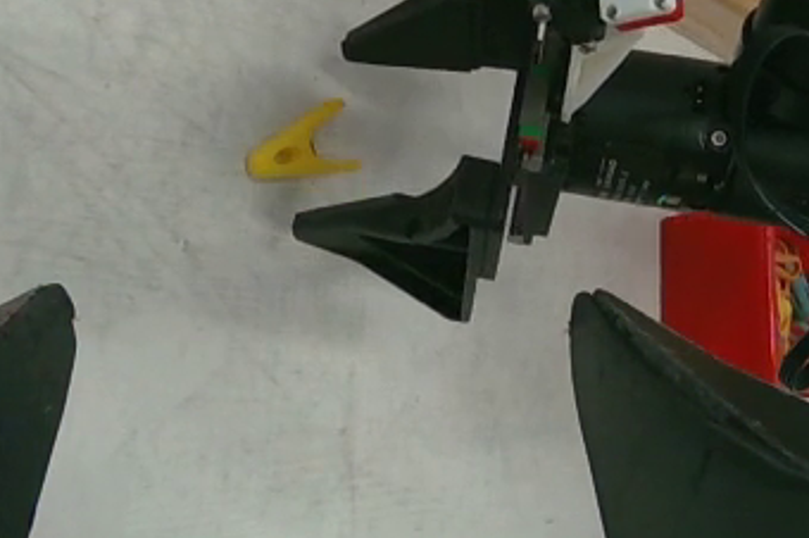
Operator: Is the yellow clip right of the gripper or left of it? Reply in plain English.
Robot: For alignment with the yellow clip, the direction of travel is left.
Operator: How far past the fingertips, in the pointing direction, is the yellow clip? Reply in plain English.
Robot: For the fingertips to be even with the yellow clip, the arm must advance 19.3 cm.
